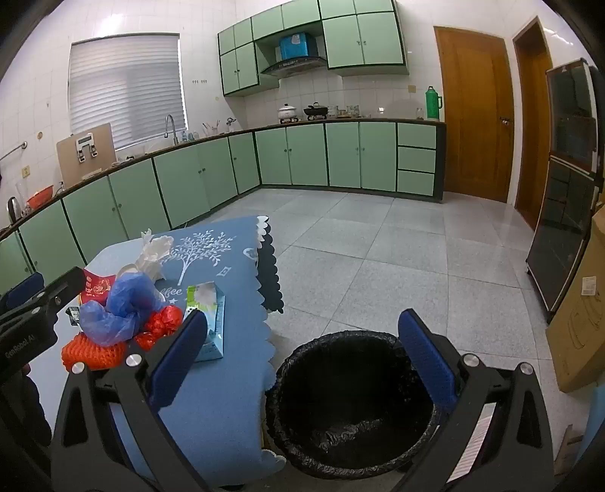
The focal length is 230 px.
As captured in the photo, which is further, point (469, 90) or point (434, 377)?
point (469, 90)

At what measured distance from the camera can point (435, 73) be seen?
162.5 centimetres

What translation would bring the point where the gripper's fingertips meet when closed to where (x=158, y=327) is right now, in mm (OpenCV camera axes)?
(-172, 56, 92)

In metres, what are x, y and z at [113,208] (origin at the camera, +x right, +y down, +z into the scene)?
(-1.466, -0.300, 1.310)

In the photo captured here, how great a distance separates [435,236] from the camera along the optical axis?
1.390 metres

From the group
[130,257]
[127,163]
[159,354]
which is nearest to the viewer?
[159,354]

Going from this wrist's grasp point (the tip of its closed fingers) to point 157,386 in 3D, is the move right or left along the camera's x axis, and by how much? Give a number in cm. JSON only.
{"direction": "left", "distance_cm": 5.0}

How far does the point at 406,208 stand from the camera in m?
1.827

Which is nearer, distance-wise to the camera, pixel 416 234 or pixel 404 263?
pixel 404 263

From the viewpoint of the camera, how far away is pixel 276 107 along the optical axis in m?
2.689

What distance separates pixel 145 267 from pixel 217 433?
0.902 feet

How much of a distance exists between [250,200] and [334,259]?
151.4 centimetres

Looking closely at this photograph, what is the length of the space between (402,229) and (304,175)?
4.428 feet

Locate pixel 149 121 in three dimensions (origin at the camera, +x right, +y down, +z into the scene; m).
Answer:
(-1.630, -1.327, 1.765)

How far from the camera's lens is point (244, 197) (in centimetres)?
259.3

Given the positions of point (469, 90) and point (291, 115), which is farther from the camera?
point (291, 115)

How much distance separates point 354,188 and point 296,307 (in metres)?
1.626

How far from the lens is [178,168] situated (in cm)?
176.5

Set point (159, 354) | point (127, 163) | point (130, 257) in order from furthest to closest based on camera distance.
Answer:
point (127, 163), point (130, 257), point (159, 354)

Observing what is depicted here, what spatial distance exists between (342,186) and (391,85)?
1.320 metres

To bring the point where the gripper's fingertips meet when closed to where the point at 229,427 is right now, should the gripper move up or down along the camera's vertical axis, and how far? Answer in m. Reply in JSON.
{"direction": "down", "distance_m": 0.134}

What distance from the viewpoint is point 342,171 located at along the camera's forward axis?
2237 mm

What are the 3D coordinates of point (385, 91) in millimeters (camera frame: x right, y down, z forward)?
(885, -1719, 2006)

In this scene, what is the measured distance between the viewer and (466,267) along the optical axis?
1076mm

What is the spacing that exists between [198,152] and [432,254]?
2.114 m

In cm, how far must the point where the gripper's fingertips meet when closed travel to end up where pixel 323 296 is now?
94.2

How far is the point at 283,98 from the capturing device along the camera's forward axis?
2587mm
